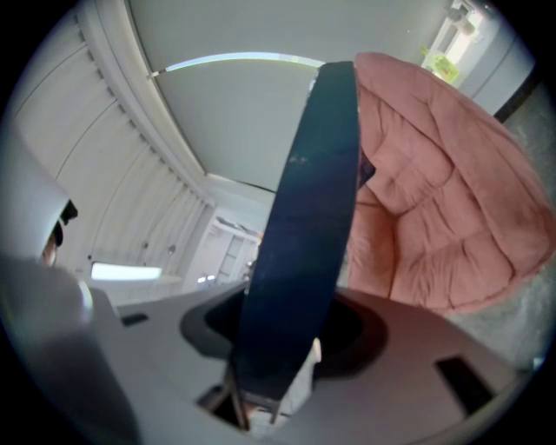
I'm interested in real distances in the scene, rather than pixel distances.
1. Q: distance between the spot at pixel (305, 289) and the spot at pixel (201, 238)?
338.0 cm
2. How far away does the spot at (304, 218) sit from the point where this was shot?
7.5 cm
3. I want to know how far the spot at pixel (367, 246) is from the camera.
43.8 cm
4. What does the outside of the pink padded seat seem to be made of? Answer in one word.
Fabric
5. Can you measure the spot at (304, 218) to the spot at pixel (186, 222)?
321.5 cm
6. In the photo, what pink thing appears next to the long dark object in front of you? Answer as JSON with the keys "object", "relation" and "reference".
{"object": "pink padded seat", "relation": "next to", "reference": "long dark object"}
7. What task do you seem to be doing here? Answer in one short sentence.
I seem to be handling a long, dark, flat object.
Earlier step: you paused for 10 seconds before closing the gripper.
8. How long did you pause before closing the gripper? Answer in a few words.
10 seconds
